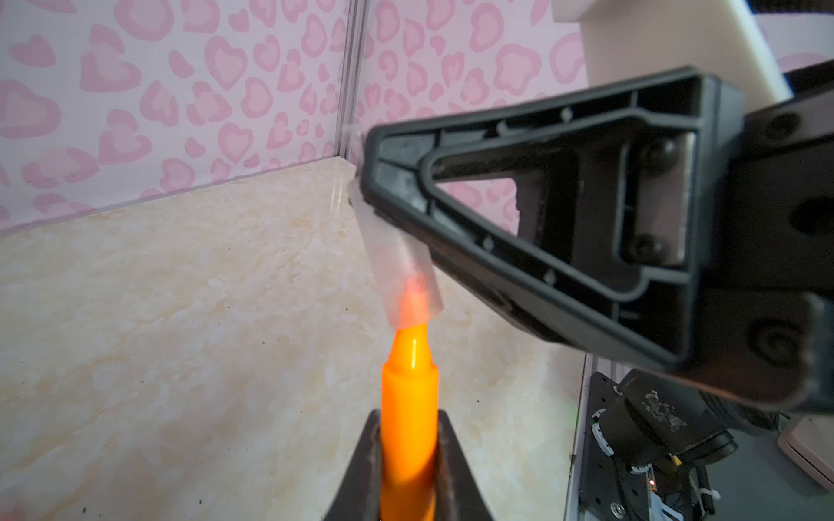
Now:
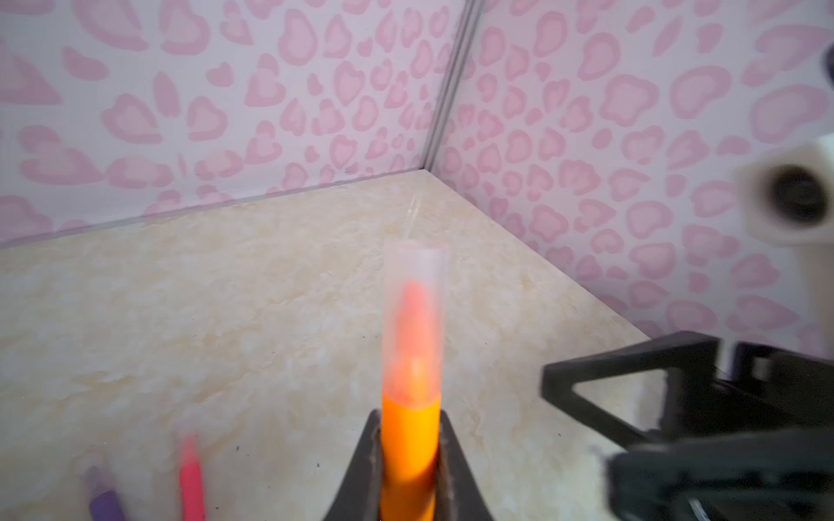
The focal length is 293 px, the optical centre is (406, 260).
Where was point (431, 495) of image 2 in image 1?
on the gripper
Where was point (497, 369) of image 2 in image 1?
hidden
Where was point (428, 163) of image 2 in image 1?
[343, 150]
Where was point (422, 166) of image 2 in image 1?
[337, 153]
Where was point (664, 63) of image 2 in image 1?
[542, 31]
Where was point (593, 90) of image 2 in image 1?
[485, 62]
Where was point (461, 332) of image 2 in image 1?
[377, 318]
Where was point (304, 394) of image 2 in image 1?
[183, 422]
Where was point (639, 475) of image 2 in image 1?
moved
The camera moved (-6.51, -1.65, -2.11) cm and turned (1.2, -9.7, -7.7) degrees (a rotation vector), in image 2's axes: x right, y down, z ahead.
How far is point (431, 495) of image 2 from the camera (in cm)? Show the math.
In image 1: it moves with the camera, so can't triangulate
Estimated depth ~ 6.3 cm
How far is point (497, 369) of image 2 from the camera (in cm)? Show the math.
In image 1: hidden, so can't triangulate
Estimated depth ~ 41.9 cm
